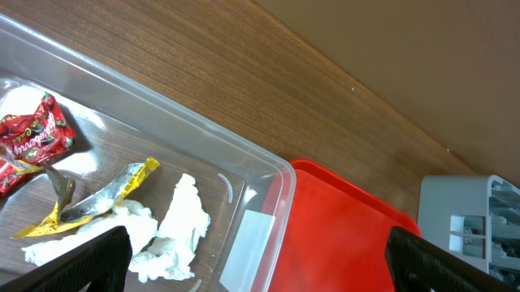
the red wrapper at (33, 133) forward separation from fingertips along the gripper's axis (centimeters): 14.3
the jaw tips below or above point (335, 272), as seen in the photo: above
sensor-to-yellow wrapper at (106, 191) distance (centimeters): 23.9
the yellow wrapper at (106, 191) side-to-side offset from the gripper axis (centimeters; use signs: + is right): -14.0
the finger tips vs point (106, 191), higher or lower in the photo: lower
